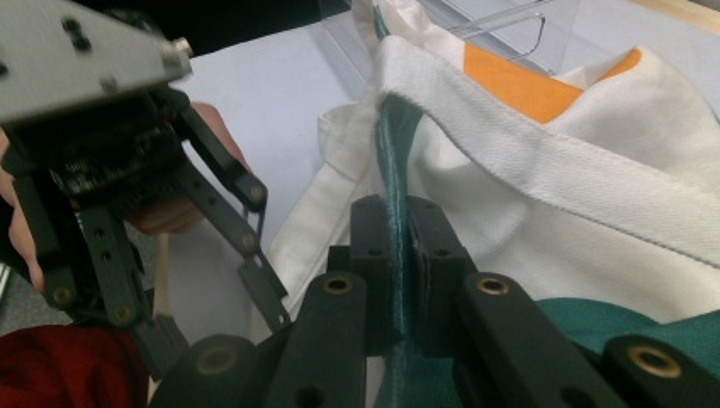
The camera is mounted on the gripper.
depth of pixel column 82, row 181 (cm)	14.5
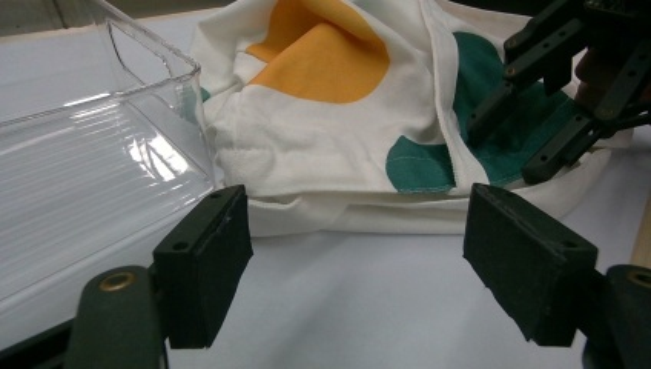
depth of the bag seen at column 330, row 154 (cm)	18.0
